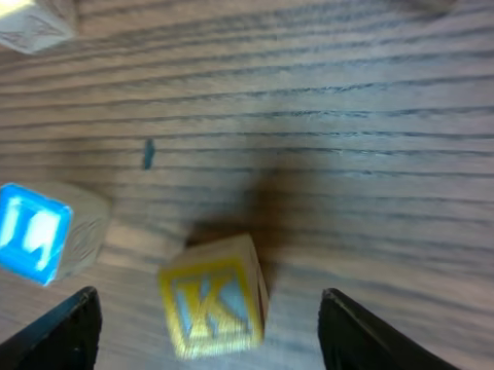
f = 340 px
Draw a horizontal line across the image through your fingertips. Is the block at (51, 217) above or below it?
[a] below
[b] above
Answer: b
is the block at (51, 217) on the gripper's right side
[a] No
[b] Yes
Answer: a
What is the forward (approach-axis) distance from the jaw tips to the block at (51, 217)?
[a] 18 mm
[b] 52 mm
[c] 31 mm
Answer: c
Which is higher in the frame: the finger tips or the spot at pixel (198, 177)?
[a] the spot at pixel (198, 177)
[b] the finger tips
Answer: a
